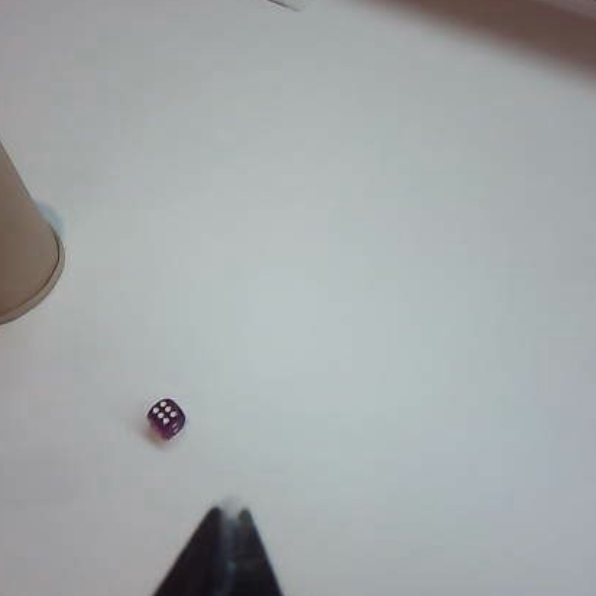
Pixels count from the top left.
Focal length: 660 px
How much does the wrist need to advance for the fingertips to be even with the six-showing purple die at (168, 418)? Approx. 5.4 in.
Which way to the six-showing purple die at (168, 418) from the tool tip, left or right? Going by the photo, left.
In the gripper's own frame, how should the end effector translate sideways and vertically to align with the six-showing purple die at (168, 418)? You'd move 1.8 in to the left and 4.8 in down.
